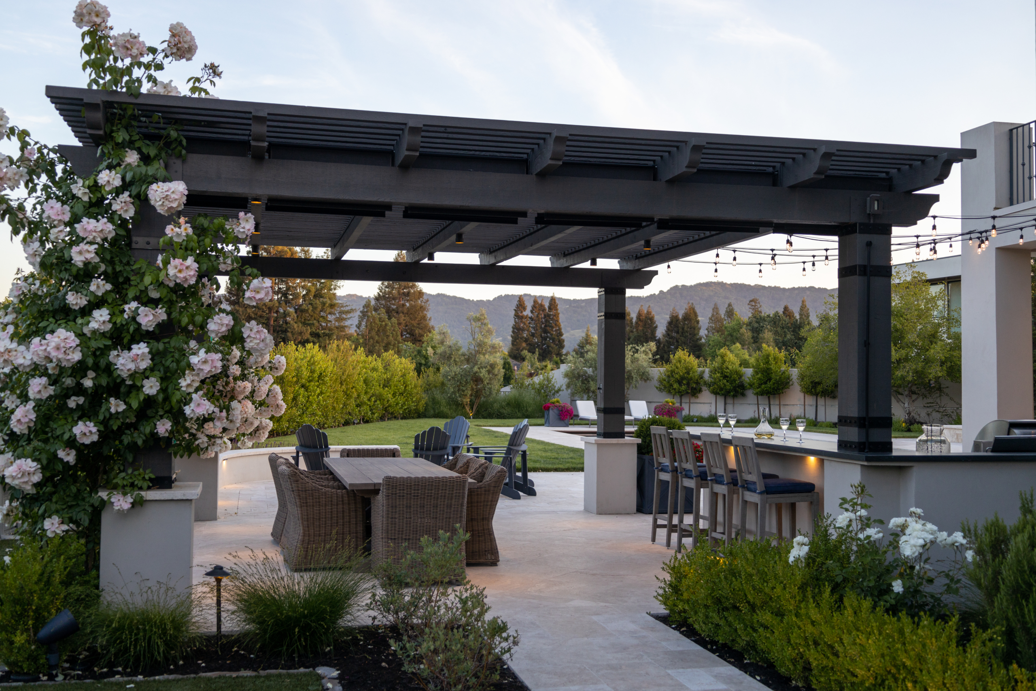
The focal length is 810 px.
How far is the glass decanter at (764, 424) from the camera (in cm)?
709.4
